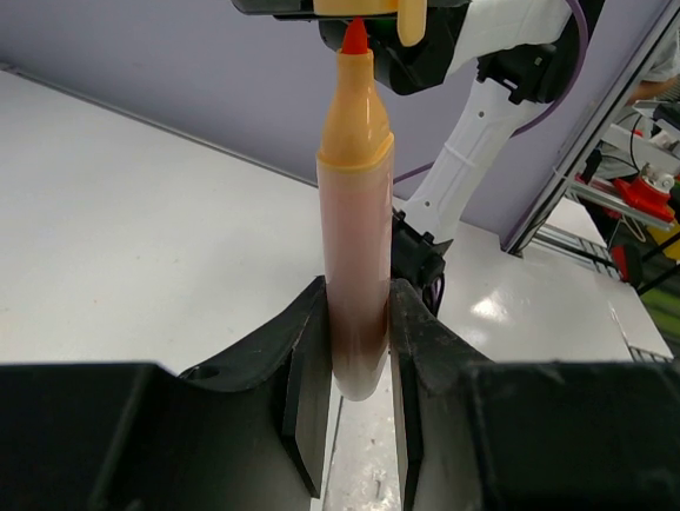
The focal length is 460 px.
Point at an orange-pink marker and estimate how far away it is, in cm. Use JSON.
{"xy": [354, 158], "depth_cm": 9.7}
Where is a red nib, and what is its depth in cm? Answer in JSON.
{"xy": [354, 42], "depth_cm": 8.7}
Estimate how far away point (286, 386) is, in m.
0.083
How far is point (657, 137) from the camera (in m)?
0.791
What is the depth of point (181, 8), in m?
0.754
